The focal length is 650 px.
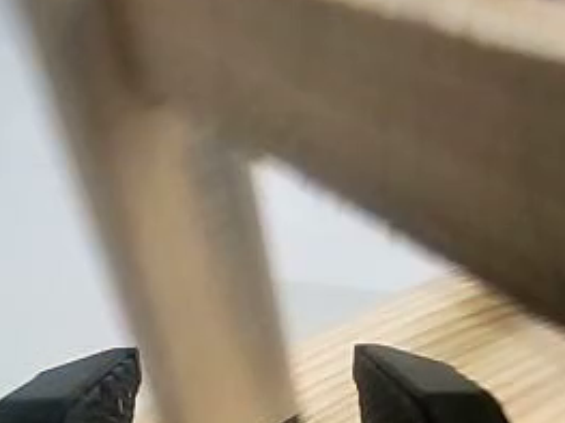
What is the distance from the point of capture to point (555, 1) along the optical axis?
0.234 feet

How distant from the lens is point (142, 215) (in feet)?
0.442

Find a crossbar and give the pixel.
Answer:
[482,125]

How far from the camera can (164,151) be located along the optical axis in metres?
0.133

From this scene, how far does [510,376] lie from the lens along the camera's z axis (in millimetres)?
214
